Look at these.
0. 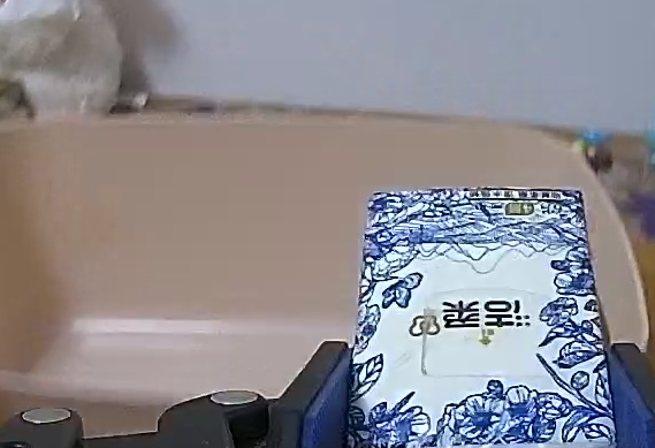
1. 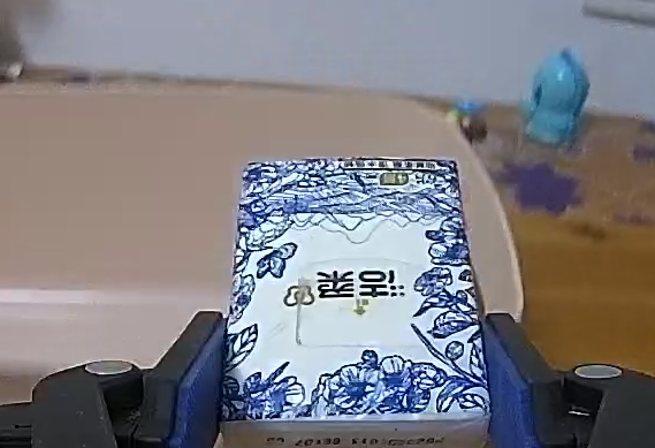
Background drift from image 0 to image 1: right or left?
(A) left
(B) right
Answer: A
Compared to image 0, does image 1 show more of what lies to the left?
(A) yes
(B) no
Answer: B
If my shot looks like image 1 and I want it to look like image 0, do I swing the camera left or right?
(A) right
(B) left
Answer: B
